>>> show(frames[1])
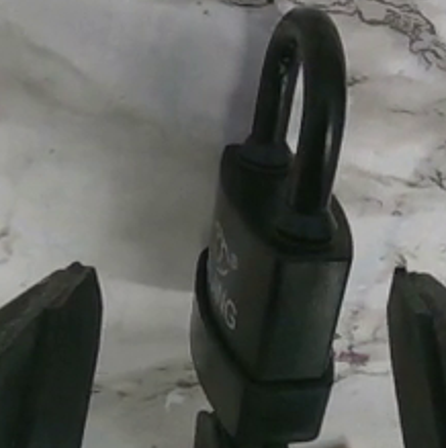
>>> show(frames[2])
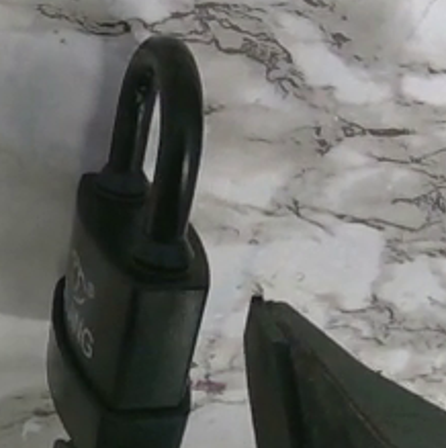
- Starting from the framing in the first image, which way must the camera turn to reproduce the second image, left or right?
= right
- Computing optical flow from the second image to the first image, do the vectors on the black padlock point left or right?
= right
